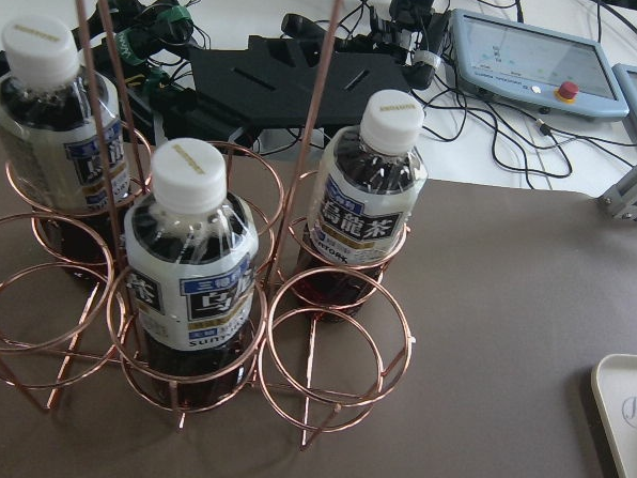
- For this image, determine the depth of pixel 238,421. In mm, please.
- approximately 360 mm
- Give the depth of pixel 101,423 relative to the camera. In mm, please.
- approximately 342 mm
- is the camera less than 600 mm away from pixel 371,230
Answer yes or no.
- yes
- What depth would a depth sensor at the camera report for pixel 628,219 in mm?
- approximately 572 mm
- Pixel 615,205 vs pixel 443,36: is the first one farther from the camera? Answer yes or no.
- no
